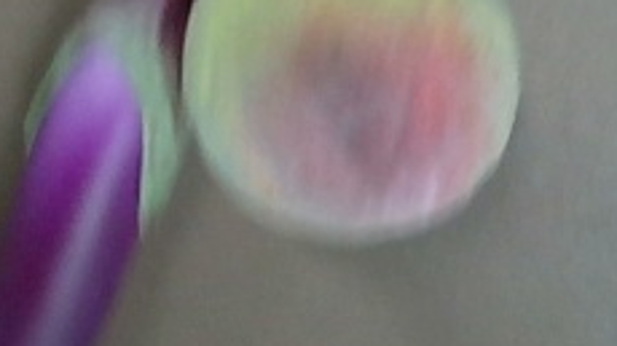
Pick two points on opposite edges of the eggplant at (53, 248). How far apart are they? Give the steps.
True size ≈ 3.3 cm
Opposite edges: (4, 226), (121, 280)
Size in the image = √((121 − 4)² + (280 − 226)²) = 129 px
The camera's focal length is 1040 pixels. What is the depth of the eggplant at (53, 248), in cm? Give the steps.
Depth = focal length × true size / size in the image = 1040 × 3.3 / 129 = 26.6 cm
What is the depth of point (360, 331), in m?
0.30
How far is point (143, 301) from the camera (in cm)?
30.4
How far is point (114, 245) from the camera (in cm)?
26.5
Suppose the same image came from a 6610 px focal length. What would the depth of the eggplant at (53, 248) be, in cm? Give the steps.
Depth = focal length × true size / size in the image = 6610 × 3.3 / 129 = 169.1 cm
